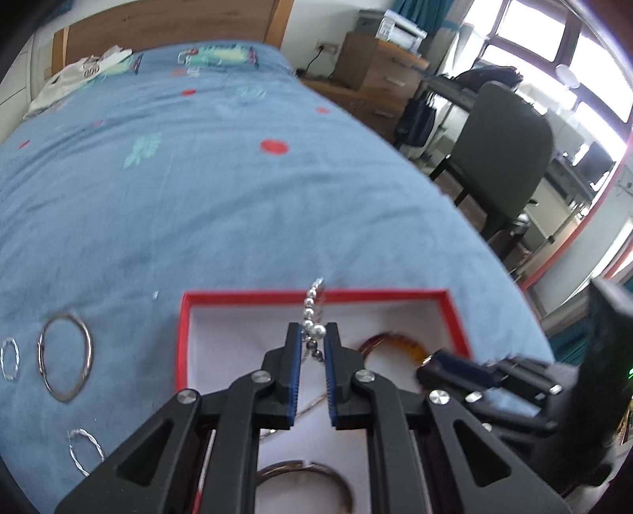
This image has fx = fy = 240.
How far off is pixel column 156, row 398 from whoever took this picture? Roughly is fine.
11 centimeters

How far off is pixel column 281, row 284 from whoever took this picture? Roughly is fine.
19 centimeters

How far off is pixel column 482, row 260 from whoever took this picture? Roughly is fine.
29 centimeters

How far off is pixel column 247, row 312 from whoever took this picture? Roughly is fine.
17 centimeters

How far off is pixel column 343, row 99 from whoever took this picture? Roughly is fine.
124 centimeters

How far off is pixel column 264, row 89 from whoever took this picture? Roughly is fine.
55 centimeters

